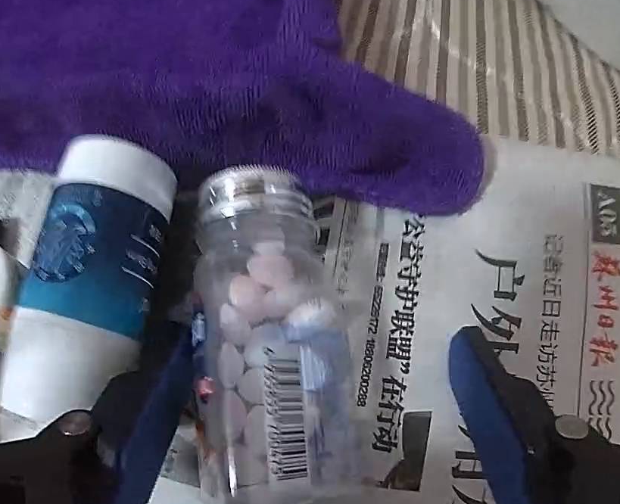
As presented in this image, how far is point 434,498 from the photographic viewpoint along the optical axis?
10.9 cm

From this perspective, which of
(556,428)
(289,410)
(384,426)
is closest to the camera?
(556,428)

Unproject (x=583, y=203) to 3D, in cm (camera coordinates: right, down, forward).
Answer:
(8.8, -1.4, 13.0)

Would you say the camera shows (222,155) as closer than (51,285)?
No

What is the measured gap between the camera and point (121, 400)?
8.1 centimetres

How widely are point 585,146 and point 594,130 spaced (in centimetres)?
1.0

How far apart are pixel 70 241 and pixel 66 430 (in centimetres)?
4.7

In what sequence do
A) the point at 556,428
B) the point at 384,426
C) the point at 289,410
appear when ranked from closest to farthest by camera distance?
the point at 556,428 → the point at 289,410 → the point at 384,426

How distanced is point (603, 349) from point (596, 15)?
13.9 cm

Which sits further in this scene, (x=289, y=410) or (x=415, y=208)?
(x=415, y=208)

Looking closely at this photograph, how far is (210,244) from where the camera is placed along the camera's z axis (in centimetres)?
10.9

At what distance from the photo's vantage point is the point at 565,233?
0.129m

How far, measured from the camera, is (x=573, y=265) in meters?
0.125

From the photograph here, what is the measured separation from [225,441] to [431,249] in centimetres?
7.9

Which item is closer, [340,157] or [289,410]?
[289,410]

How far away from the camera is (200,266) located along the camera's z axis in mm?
107

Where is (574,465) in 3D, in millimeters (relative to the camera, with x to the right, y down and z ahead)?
(44, 37, 64)

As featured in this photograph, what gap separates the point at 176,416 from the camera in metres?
0.097

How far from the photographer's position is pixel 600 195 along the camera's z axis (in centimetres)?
13.0

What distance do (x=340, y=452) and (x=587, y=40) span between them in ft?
0.639

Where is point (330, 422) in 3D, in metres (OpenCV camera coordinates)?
(0.004, 0.038, 0.098)

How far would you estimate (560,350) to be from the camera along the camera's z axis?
118mm

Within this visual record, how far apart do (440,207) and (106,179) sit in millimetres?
94
